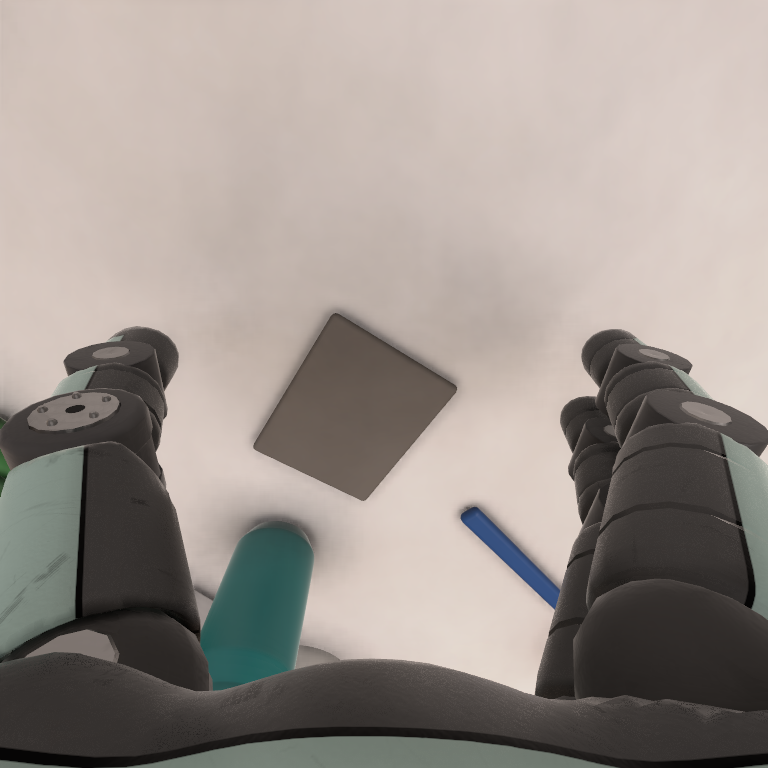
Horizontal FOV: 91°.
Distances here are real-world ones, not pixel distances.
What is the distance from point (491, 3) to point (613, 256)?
114 millimetres

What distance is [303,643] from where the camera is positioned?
325 mm

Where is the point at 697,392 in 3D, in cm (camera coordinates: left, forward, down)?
(-8.1, 9.6, 0.2)

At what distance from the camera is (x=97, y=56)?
14.5 cm

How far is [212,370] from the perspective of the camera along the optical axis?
206mm

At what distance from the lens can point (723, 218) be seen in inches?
6.80

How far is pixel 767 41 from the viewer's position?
14.4 cm

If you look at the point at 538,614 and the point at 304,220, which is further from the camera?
the point at 538,614

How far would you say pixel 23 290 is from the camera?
18.6 centimetres

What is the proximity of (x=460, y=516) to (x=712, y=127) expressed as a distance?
238 millimetres

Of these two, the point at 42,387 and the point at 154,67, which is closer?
the point at 154,67

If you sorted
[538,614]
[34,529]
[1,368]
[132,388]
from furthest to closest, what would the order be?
[538,614], [1,368], [132,388], [34,529]

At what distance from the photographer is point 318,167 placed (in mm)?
162

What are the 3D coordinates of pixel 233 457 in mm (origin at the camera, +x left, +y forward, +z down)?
(94, 233, 46)

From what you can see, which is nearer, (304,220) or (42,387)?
(304,220)

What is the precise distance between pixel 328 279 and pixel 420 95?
8.4 cm

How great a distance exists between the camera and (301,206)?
169mm

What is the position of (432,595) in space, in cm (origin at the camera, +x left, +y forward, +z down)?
(-3.8, 29.6, 16.7)

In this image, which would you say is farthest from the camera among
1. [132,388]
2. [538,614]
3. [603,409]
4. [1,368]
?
[538,614]

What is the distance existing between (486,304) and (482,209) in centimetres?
4.4

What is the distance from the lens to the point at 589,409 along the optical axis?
15.1 centimetres

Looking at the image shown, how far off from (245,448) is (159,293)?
0.324 feet

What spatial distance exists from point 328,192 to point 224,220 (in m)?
0.050
